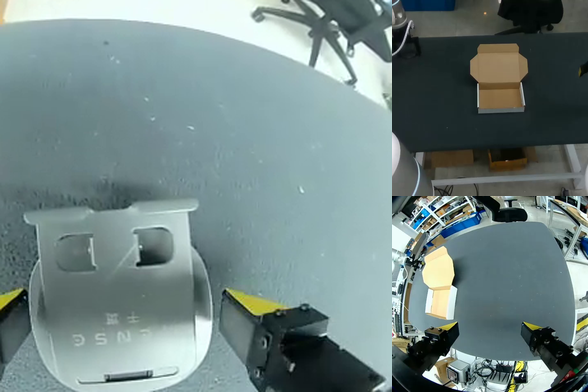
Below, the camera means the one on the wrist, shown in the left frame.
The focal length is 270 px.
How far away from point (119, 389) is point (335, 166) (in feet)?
0.562

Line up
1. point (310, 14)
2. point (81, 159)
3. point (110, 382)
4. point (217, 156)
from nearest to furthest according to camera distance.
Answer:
point (110, 382) < point (81, 159) < point (217, 156) < point (310, 14)

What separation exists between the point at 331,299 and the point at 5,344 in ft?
0.574

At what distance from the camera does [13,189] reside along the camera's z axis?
0.102 metres

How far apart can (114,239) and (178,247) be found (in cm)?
2.5

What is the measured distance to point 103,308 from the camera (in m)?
0.090

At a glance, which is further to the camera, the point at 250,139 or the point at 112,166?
the point at 250,139

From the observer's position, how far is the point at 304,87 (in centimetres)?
16.0

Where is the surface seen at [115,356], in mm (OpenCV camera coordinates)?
(-28, 64, 89)

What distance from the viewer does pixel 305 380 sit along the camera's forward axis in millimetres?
53

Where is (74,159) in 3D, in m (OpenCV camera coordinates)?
(-0.054, -0.017, 0.112)

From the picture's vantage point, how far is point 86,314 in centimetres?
8.8

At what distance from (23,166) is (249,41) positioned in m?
1.262

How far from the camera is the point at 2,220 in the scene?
0.322 feet

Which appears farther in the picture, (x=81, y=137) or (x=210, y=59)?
(x=210, y=59)

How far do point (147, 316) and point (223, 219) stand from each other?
0.193 feet

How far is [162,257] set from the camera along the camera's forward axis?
102 mm

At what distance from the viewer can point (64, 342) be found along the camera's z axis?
0.274 feet

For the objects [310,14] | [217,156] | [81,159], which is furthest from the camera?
[310,14]

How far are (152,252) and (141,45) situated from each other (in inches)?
4.31

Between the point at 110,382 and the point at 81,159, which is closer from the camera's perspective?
the point at 110,382

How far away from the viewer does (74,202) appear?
11.0cm

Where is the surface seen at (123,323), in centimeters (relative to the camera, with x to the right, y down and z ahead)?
(-2.6, 4.9, 9.2)
